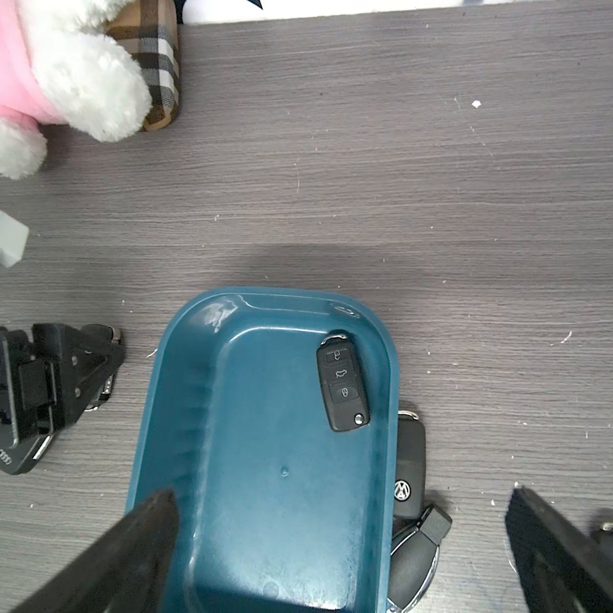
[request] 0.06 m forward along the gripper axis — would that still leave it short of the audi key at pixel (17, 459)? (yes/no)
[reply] Yes
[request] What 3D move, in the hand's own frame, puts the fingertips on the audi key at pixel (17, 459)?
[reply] Left: 0.282 m / down: 0.145 m / forward: 0.138 m
